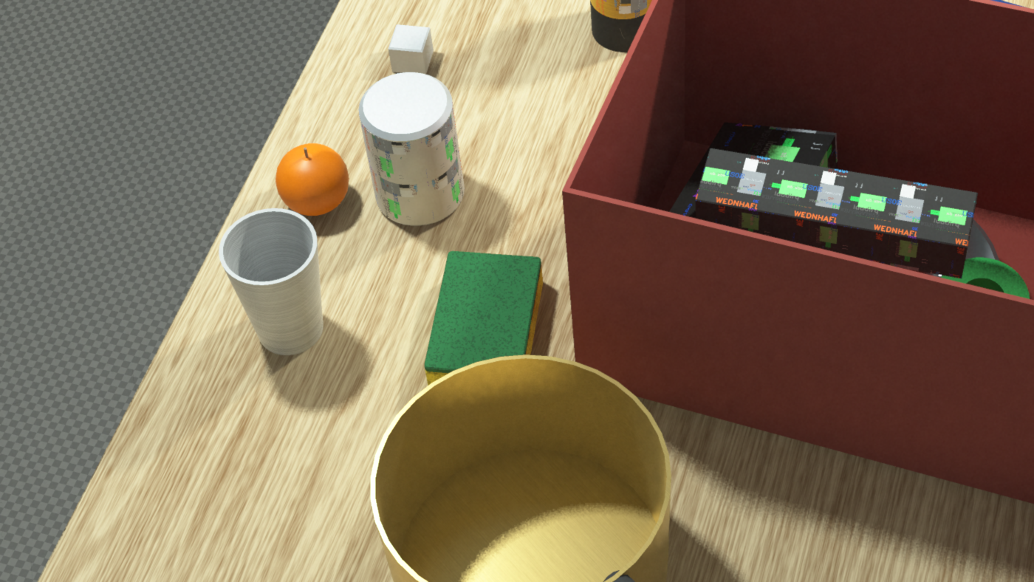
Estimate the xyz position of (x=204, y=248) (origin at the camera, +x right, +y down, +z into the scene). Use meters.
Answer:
(-0.434, -0.059, 2.620)

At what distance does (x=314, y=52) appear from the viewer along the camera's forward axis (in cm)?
167.4

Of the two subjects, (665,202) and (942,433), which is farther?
(665,202)

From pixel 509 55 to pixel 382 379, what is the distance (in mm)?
355

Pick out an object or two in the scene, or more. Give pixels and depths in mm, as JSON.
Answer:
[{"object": "can", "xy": [412, 148], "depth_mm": 1464}, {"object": "sponge", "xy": [483, 310], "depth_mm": 1446}]

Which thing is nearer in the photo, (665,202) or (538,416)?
(538,416)

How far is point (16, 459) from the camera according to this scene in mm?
2424

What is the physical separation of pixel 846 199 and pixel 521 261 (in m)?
0.27

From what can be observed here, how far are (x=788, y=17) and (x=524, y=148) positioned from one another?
0.892 ft

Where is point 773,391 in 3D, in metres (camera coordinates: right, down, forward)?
(0.184, 0.072, 1.352)

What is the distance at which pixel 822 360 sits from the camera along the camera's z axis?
130.1 centimetres

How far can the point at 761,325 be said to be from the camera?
4.252 feet

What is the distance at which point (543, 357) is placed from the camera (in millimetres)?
1310

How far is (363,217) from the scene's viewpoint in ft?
5.09

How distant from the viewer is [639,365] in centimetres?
138.9

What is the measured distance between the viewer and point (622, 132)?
1.36 metres

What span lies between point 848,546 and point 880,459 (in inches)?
2.93

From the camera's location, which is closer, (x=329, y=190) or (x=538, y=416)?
(x=538, y=416)
